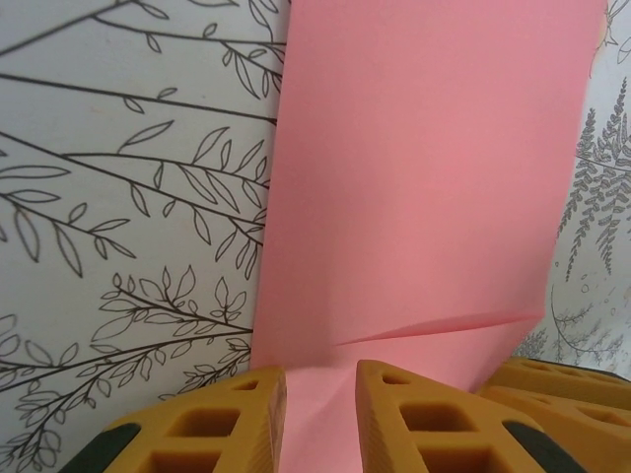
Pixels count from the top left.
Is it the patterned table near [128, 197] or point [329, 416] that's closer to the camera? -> The patterned table near [128, 197]
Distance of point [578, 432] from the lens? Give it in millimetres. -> About 93 mm
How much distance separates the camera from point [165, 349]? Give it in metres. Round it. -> About 0.07 m
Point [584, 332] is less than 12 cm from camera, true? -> No
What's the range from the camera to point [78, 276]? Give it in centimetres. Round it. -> About 6 cm
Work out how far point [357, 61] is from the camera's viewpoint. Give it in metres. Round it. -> About 0.08 m
